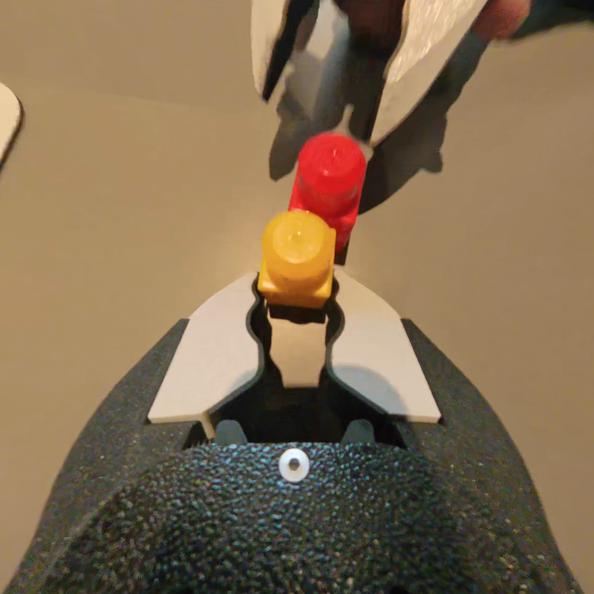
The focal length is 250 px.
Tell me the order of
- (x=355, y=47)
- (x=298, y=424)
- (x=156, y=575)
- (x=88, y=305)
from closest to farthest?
(x=156, y=575)
(x=298, y=424)
(x=88, y=305)
(x=355, y=47)

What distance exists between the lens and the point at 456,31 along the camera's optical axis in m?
0.089

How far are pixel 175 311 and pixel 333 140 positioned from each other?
0.117 m

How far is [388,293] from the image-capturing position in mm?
145

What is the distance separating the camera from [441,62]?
0.311 feet

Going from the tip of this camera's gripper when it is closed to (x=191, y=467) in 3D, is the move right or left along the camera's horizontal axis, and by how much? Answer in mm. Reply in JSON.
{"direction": "left", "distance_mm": 20}

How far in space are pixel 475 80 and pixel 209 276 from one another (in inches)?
8.86

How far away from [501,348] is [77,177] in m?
0.273

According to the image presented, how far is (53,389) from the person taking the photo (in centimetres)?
13.3

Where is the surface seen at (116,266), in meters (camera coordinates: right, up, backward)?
(-0.106, 0.018, -0.147)

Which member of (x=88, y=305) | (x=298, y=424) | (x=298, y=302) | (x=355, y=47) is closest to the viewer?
(x=298, y=424)

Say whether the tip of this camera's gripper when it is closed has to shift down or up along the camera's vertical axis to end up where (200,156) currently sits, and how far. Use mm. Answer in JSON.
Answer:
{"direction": "up", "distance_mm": 84}

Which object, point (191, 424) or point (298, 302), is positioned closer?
point (191, 424)

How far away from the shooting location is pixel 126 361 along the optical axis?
13.7 cm

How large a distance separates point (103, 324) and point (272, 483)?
141 mm

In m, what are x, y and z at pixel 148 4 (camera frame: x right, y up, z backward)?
(-0.111, 0.217, -0.185)

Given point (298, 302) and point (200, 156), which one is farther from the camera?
point (200, 156)

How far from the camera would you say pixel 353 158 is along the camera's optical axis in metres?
0.096

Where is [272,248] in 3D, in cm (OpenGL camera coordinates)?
(-0.9, 1.7, -8.9)

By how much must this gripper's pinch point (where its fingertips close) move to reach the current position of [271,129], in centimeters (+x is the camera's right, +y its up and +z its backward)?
(-1.6, 10.4, -1.3)

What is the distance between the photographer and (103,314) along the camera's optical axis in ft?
0.464

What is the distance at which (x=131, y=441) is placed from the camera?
0.057 m

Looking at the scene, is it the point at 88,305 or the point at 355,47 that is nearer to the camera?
the point at 88,305

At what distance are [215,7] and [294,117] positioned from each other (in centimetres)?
11.3

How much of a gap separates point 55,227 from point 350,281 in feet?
0.584

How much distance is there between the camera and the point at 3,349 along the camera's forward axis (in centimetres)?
13.7

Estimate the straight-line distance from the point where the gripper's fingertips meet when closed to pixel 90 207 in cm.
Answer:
13.5
